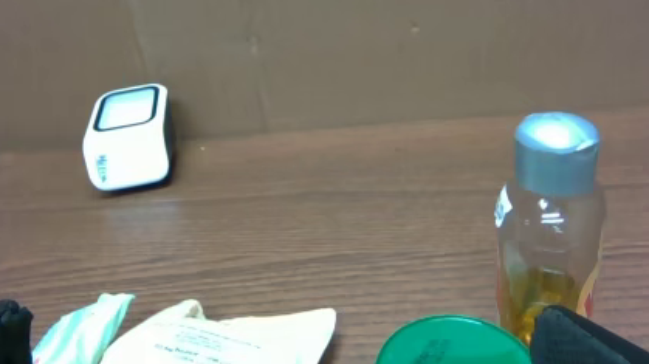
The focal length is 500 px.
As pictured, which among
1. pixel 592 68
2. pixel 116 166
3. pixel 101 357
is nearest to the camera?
pixel 101 357

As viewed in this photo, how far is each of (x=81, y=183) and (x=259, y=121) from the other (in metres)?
0.23

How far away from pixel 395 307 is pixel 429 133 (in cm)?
28.5

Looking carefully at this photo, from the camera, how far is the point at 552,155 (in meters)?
0.20

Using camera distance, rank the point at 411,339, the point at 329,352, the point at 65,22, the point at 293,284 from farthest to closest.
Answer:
the point at 65,22, the point at 293,284, the point at 329,352, the point at 411,339

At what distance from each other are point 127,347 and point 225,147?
0.37m

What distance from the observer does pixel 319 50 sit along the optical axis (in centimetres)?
59.4

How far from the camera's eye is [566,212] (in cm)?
21.4

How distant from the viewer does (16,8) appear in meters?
0.61

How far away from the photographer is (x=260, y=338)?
0.31 meters

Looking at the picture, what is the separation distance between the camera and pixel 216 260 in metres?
0.43

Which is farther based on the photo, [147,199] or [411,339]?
[147,199]

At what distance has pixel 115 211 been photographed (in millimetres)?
523

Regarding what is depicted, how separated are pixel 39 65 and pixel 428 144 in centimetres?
52.3

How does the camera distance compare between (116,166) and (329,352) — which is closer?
(329,352)

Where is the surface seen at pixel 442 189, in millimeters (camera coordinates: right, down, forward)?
(110, 7, 483)

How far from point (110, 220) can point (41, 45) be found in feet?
0.98

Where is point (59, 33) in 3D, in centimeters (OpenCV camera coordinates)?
(-34.6, -19.4, 62.1)

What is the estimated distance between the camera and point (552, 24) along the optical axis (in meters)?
0.55

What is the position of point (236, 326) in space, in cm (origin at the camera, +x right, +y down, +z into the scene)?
(-5.8, 9.3, 33.0)

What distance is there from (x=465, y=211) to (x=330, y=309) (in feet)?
0.57

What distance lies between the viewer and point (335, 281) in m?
0.39

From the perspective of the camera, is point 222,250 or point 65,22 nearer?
point 222,250
